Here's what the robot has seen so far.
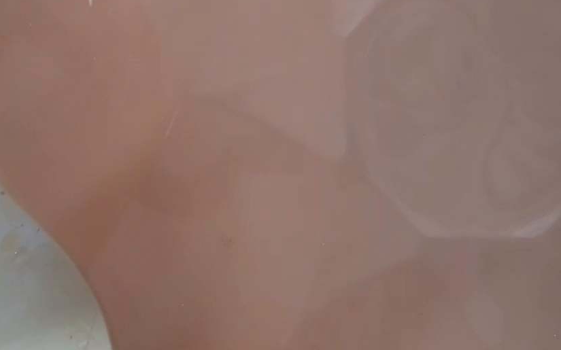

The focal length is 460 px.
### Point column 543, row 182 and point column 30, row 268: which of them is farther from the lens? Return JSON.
{"estimate": "point column 543, row 182"}

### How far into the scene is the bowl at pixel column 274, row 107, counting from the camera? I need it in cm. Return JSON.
{"estimate_cm": 14.2}

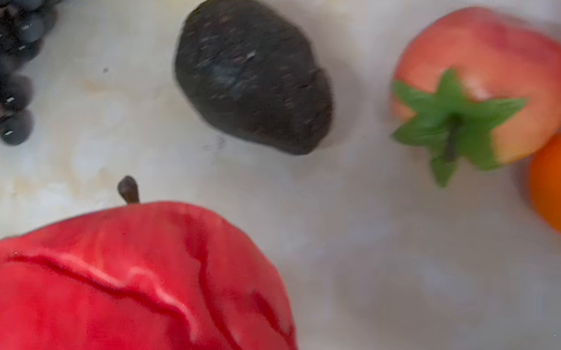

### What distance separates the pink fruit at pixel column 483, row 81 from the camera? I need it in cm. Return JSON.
{"estimate_cm": 20.0}

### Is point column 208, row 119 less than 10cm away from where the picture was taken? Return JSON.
{"estimate": false}

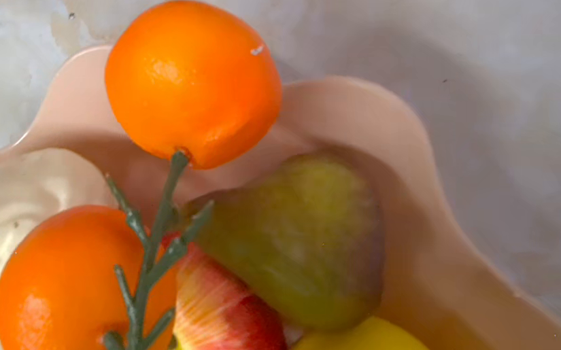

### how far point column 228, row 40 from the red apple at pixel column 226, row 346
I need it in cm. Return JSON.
{"estimate_cm": 9.0}

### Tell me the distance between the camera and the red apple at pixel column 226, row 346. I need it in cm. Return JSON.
{"estimate_cm": 14.8}

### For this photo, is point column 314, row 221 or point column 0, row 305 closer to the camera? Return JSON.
{"estimate": "point column 0, row 305"}

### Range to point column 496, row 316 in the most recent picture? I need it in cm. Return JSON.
{"estimate_cm": 17.2}

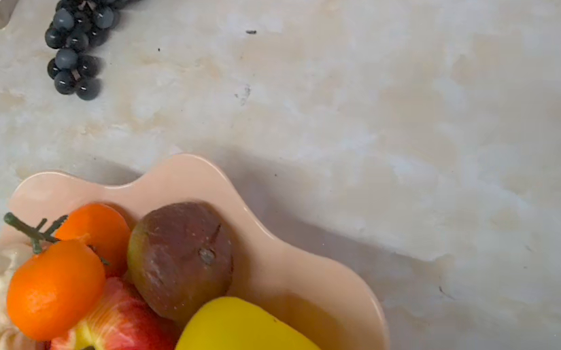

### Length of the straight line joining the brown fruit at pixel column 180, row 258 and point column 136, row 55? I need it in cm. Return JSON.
{"estimate_cm": 22.0}

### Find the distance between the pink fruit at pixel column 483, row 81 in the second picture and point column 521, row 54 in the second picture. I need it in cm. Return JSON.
{"estimate_cm": 1.6}

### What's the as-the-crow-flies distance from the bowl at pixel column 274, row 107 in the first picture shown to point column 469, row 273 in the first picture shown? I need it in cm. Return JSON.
{"estimate_cm": 7.3}

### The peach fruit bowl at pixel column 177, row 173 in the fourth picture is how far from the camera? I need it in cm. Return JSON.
{"estimate_cm": 23.9}

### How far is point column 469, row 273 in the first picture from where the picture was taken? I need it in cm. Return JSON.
{"estimate_cm": 16.2}

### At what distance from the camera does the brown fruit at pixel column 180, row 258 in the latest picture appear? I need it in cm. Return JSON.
{"estimate_cm": 20.2}

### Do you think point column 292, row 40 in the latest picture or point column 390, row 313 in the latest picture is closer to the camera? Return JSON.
{"estimate": "point column 390, row 313 in the latest picture"}

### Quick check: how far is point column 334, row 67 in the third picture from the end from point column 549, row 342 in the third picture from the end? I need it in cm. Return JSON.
{"estimate_cm": 13.7}

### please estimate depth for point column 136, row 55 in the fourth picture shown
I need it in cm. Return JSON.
{"estimate_cm": 36.4}

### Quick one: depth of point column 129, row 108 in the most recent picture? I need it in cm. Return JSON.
{"estimate_cm": 33.9}

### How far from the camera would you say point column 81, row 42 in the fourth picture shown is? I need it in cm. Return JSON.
{"estimate_cm": 34.0}

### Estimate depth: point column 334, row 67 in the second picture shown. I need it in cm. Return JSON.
{"estimate_cm": 25.8}

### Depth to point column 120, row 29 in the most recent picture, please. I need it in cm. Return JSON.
{"estimate_cm": 37.9}

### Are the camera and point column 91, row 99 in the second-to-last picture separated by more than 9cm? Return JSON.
{"estimate": true}

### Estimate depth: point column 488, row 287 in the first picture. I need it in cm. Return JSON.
{"estimate_cm": 16.3}

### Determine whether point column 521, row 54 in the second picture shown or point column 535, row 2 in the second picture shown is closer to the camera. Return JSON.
{"estimate": "point column 521, row 54 in the second picture shown"}

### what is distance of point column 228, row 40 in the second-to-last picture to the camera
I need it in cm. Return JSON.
{"estimate_cm": 10.2}

